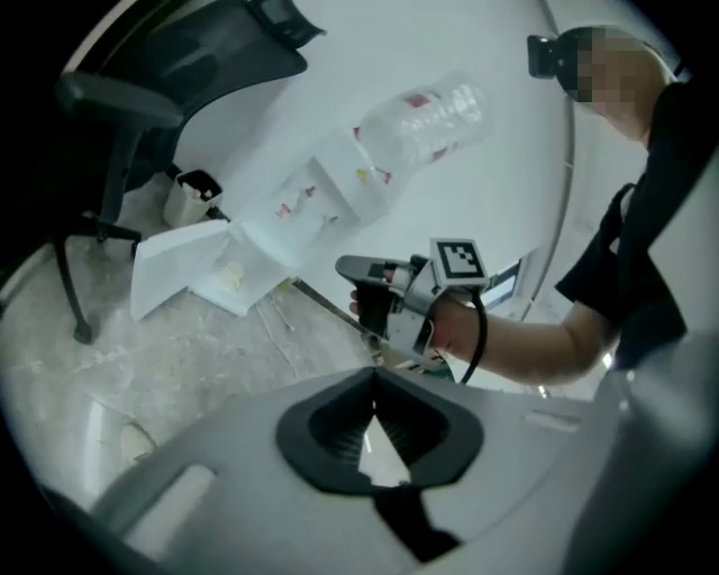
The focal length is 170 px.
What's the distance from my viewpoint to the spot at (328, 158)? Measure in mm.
356
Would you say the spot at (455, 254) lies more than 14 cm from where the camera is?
yes
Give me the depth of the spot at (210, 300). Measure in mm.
577
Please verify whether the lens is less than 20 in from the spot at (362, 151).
yes
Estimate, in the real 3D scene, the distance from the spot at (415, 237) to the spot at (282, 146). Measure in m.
0.939
